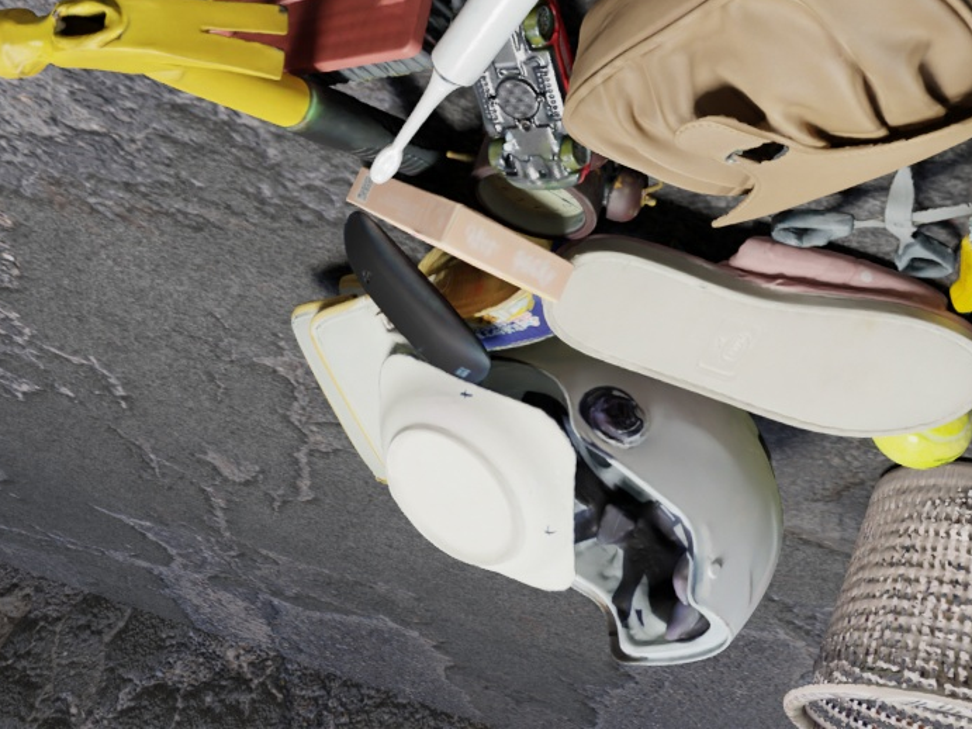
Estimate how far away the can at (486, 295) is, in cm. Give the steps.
Opposite edges: (435, 250), (516, 348)
Physical size ≈ 8.2 cm
Size in the image = √((516 - 435)² + (348 - 250)²) = 127 px
Focal length ≈ 1290 px
Depth = focal length · physical size / size in the image = 1290 · 8.2 / 127 = 83.3 cm
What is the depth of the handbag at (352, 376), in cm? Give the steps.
Opposite edges: (293, 309), (386, 481)
Physical size ≈ 14.1 cm
Size in the image = √((386 - 293)² + (481 - 309)²) = 196 px
Depth = focal length · physical size / size in the image = 1290 · 14.1 / 196 = 92.8 cm
